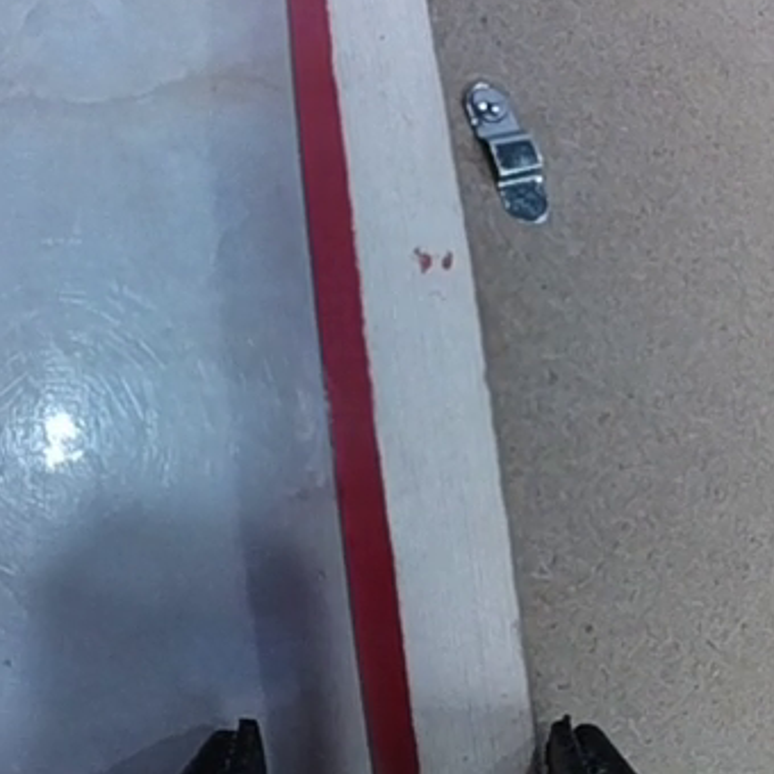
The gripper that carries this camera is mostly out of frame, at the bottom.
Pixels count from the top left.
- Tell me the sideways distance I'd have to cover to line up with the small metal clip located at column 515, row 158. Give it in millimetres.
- right 17 millimetres
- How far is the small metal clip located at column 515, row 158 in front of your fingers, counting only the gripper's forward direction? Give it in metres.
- 0.057 metres
